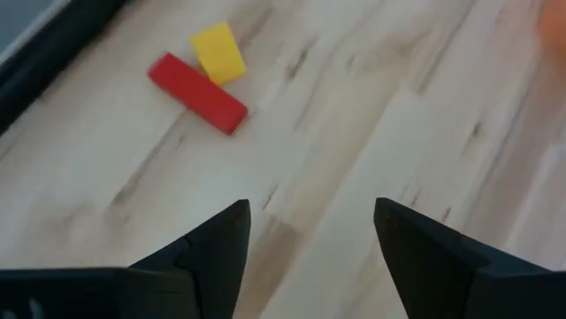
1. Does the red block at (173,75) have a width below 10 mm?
Nope.
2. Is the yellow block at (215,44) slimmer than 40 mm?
Yep.
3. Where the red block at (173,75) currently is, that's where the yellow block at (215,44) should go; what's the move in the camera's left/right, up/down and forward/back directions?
Left: 31 mm; down: 23 mm; back: 1 mm.
